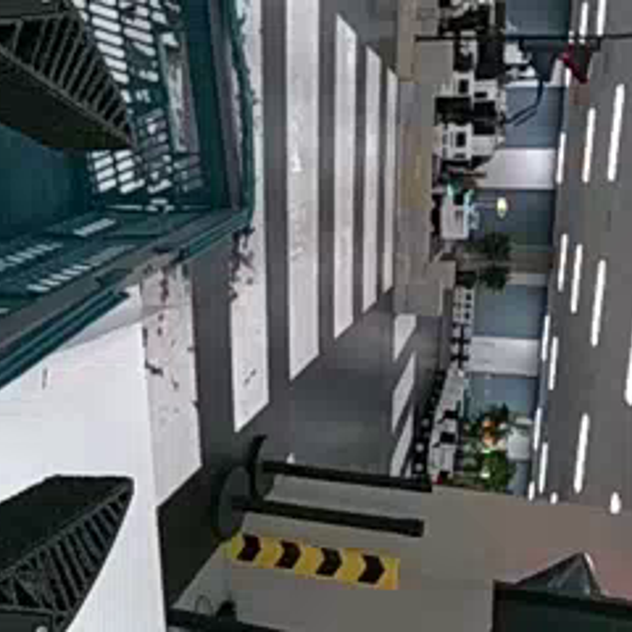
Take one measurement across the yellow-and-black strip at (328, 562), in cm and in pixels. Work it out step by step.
Physical size ≈ 77.7 cm
Opposite edges: (227, 546), (396, 574)
Size in pixels = √((396 - 227)² + (574 - 546)²) = 171 px
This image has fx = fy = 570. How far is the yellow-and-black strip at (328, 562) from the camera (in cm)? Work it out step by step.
Depth = focal length × physical size / size in pixels = 570 × 77.7 / 171 = 259.0 cm
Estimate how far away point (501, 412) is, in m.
10.900
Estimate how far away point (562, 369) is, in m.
10.773
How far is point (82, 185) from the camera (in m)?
0.483
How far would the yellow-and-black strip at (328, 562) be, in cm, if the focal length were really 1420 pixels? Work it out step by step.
Depth = focal length × physical size / size in pixels = 1420 × 77.7 / 171 = 645.2 cm
